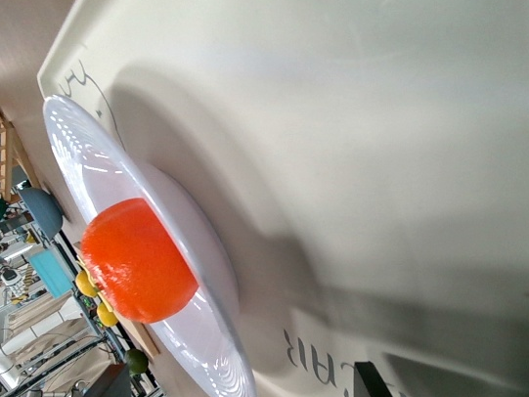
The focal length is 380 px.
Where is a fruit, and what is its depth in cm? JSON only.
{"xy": [136, 360], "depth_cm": 118.5}
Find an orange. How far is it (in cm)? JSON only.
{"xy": [132, 259], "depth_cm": 20.1}
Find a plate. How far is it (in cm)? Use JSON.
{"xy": [102, 176], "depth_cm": 25.3}
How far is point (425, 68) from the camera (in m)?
0.08
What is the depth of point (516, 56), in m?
0.07
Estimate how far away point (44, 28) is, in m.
0.28
